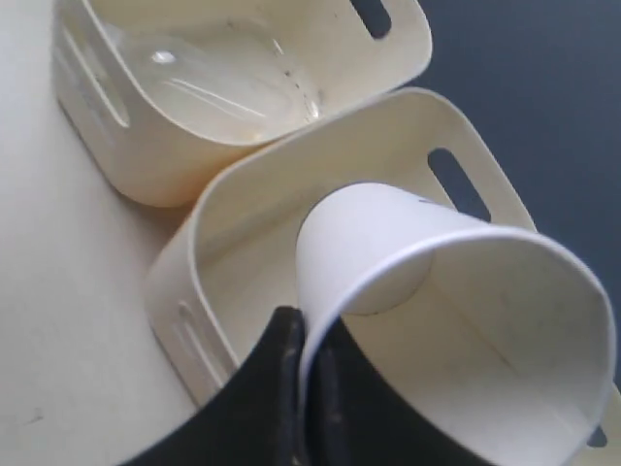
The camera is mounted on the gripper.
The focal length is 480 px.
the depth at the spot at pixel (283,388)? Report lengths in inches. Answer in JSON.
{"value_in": 3.1}
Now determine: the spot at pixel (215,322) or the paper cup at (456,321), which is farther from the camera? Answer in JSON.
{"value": "spot at pixel (215,322)"}
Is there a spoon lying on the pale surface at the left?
No, there is no spoon on that surface.
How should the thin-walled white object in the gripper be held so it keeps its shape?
Gently, without squeezing hard
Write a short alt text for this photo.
Gripper holding a white cup over cream bins
